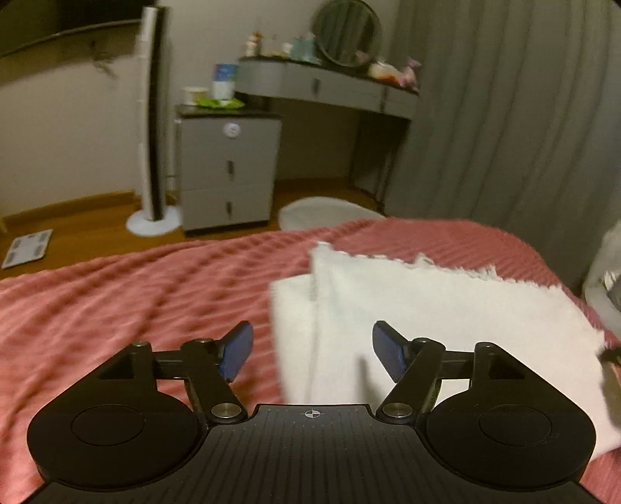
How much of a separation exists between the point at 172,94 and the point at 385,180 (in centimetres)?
124.8

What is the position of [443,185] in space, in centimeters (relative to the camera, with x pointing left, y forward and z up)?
(-64.2, 128.2, 32.8)

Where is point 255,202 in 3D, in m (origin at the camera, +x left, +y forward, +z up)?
(0.237, 1.218, 0.219)

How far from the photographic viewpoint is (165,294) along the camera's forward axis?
0.23 m

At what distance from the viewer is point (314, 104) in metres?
1.44

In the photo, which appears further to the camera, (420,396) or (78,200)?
(78,200)

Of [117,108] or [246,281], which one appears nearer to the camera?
[246,281]

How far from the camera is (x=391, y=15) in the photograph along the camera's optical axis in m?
1.25

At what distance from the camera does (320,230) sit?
37.5cm

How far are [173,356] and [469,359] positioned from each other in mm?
101

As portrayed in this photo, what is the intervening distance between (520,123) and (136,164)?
5.787ft

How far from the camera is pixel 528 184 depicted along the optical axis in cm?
90.5

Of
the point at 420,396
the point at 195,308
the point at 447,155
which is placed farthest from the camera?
the point at 447,155

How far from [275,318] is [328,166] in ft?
5.41

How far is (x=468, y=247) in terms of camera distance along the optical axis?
40.1cm

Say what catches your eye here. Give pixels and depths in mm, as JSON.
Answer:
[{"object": "pink bed", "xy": [136, 302], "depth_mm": 213}]

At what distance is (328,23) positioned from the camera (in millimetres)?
1158

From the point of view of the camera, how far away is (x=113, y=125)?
3.456 feet
